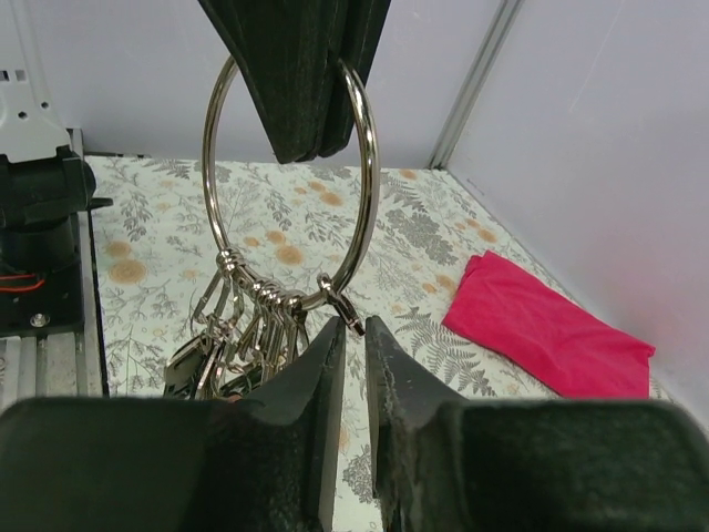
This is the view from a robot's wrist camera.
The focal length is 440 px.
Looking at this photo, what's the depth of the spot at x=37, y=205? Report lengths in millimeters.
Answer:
Its depth is about 375 millimeters.
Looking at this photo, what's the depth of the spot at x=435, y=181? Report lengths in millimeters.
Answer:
Its depth is about 932 millimeters.
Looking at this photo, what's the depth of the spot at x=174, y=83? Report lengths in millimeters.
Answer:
Its depth is about 683 millimeters.
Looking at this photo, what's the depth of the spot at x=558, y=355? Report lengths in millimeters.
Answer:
Its depth is about 588 millimeters.
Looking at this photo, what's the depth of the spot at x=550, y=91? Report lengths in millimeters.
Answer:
Its depth is about 785 millimeters.
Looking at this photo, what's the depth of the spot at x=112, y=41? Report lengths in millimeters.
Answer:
Its depth is about 611 millimeters.
